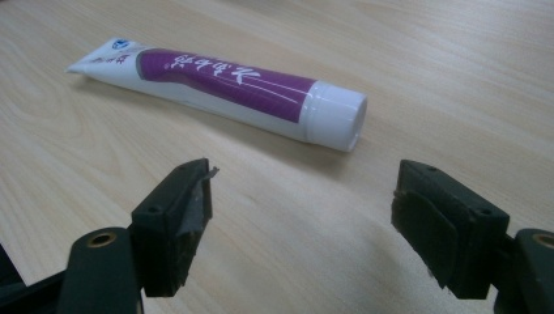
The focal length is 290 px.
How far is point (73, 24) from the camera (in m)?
0.246
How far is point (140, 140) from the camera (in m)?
0.169
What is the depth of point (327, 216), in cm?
13.1
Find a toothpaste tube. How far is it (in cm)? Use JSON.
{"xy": [294, 106], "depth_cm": 12.5}
